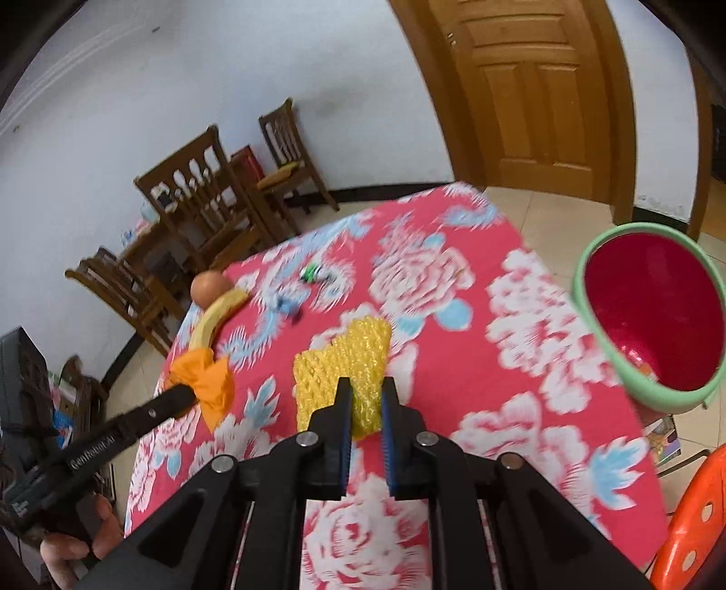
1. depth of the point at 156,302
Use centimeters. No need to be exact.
117 centimetres.
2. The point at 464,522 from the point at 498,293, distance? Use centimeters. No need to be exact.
approx 23 centimetres
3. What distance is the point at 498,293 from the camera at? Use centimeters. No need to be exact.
The point at 498,293 sits about 24 centimetres away.
